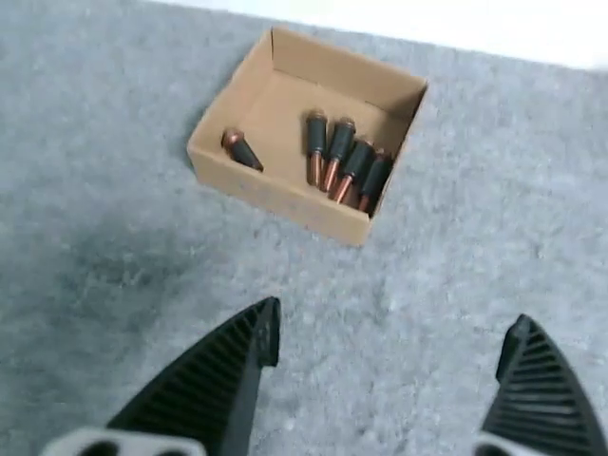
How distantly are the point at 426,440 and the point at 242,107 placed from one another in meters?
0.310

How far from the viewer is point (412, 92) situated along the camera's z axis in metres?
0.391

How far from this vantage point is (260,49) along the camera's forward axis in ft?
1.279

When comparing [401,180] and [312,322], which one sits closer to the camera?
[312,322]

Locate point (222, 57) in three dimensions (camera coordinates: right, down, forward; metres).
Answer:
(-0.094, -0.174, 0.438)

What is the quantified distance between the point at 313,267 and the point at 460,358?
129 millimetres

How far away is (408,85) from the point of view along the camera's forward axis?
38.7 centimetres

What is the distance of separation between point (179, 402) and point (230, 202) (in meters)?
0.289

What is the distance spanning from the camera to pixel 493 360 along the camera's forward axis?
0.319m

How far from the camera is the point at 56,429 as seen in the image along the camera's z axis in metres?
0.280

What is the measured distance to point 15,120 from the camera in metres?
0.386

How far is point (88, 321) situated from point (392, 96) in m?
0.318

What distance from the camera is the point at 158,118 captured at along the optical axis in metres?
0.398

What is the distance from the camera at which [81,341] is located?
1.008 feet

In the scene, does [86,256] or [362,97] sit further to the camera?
[362,97]

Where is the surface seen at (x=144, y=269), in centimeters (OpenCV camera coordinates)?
(-13.2, 3.2, 33.4)
